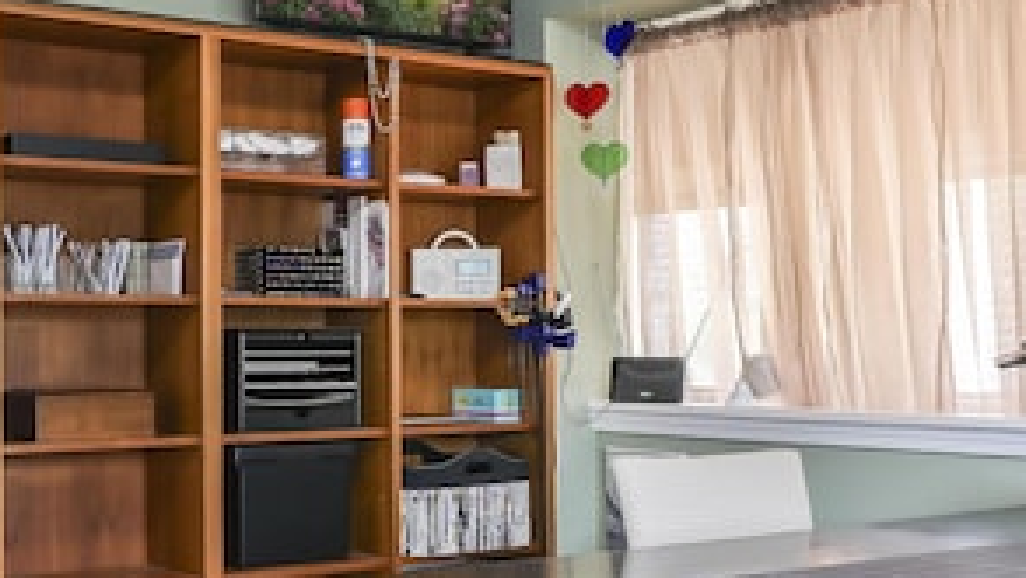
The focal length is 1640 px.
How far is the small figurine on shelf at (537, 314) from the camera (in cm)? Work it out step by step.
Endpoints: (537, 272), (537, 358)
True span ≈ 23.1 cm
Span in the image = 358 − 272 = 86 px
Distance = focal length × true span ÷ span in the image = 1640 × 23.1 ÷ 86 = 440.5 cm
